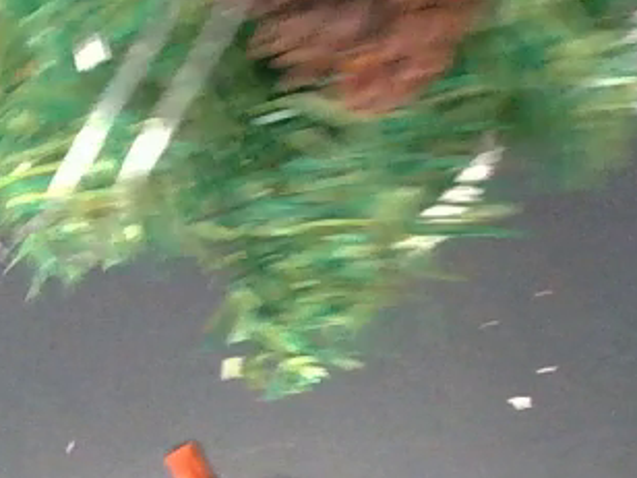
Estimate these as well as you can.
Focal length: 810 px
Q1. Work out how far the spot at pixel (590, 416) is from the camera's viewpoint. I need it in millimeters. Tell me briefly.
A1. Roughly 335 millimetres from the viewpoint.

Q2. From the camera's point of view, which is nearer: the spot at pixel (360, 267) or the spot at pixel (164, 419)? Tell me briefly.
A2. The spot at pixel (360, 267), by the look of it.

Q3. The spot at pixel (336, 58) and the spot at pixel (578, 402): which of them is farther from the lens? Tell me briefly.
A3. The more distant is the spot at pixel (578, 402).

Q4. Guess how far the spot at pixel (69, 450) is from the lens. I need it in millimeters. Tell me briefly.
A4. Estimated at 382 millimetres.

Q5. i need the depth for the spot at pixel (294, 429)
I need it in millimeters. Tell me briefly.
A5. 361 millimetres.

